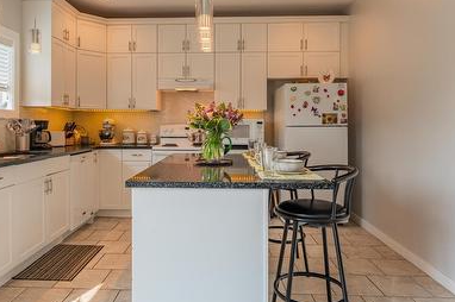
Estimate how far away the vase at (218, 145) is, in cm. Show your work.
Edge pixels: (216, 131), (216, 162)
Actual span: about 21.2 cm
Span in the image = 162 - 131 = 31 px
Focal length: about 330 px
Depth = focal length * actual span / span in the image = 330 * 21.2 / 31 = 225.7 cm
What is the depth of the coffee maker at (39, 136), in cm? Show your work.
Edge pixels: (40, 119), (40, 150)
Actual span: about 33.2 cm
Span in the image = 150 - 119 = 31 px
Depth = focal length * actual span / span in the image = 330 * 33.2 / 31 = 353.4 cm
